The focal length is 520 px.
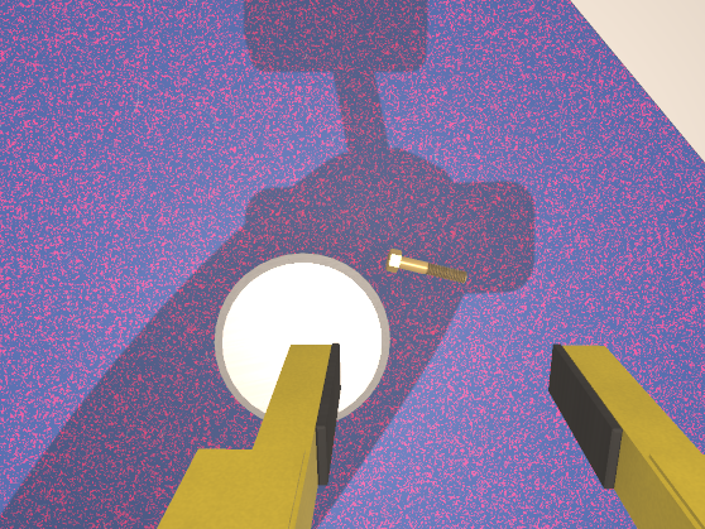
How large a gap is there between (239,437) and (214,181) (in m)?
0.159

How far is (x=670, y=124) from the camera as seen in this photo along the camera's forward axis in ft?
1.111

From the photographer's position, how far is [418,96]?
33.0 centimetres

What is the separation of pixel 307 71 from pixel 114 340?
0.205 meters

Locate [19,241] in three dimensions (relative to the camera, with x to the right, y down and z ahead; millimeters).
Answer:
(-201, -14, 319)

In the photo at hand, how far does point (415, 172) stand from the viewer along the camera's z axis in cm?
33.0

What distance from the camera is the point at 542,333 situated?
0.336 metres

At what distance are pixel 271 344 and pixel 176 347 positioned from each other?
131 mm

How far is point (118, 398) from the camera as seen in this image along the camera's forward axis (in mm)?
323

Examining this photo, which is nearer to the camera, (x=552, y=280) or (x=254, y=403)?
(x=254, y=403)

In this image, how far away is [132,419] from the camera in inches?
12.73

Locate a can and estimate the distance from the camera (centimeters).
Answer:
(301, 316), 21.8 centimeters

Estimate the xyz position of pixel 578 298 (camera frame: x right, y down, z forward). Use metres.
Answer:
(0.146, 0.022, 0.337)

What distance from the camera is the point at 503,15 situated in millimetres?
332

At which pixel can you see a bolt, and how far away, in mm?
(422,267), 321 mm

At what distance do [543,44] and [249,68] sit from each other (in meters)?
0.190

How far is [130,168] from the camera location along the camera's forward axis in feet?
1.055
